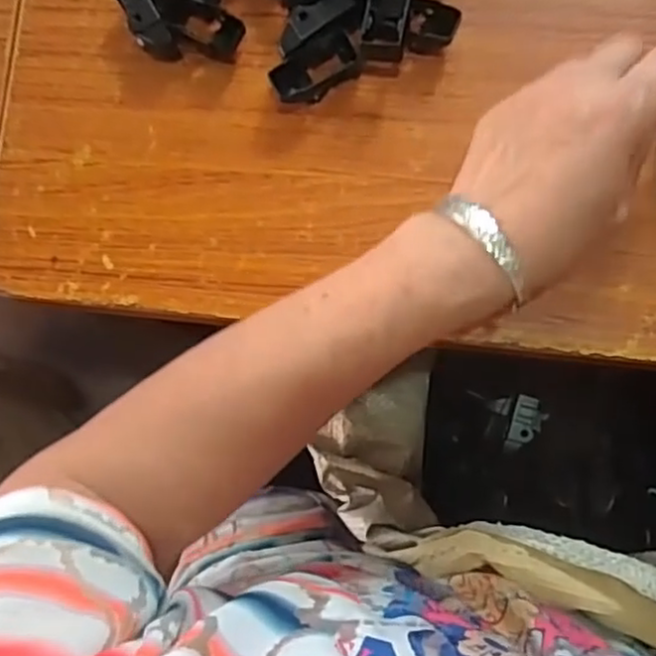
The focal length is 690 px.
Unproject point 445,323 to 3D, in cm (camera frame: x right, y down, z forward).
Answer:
(5.2, 0.0, 30.7)

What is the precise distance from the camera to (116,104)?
434 mm

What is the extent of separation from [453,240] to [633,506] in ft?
1.12

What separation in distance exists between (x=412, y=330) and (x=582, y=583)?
0.642 feet

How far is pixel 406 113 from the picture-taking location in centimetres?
40.7

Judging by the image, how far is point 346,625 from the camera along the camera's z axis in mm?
261

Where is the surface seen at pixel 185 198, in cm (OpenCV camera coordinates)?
(-8.5, -7.3, 41.8)

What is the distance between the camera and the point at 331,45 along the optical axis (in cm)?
40.5

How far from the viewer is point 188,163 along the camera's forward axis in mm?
421

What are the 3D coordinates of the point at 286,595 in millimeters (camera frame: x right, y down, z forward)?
(-17, 114, 278)

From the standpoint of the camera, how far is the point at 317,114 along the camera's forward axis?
0.41 meters

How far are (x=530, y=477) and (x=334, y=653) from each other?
32.4 cm

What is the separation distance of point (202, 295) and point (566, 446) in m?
0.31

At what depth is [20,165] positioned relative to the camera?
438 millimetres

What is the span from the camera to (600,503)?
520mm

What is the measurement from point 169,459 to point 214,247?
153mm

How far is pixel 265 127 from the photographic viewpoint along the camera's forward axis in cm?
41.7
